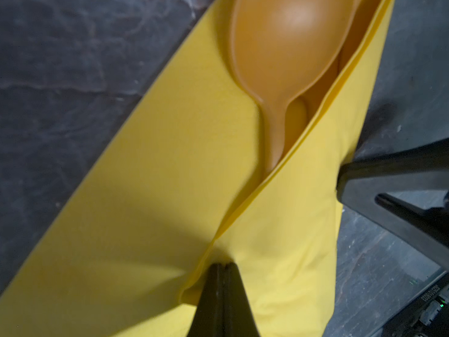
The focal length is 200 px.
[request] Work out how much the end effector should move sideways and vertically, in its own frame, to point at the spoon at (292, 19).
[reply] The gripper should go 21 mm to the right and 95 mm up.
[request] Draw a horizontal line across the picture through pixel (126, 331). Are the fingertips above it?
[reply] Yes.
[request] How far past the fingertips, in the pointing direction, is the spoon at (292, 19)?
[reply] Close to 9 mm.
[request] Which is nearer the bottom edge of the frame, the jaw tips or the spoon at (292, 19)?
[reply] The jaw tips are nearer the bottom of the frame than the spoon at (292, 19).
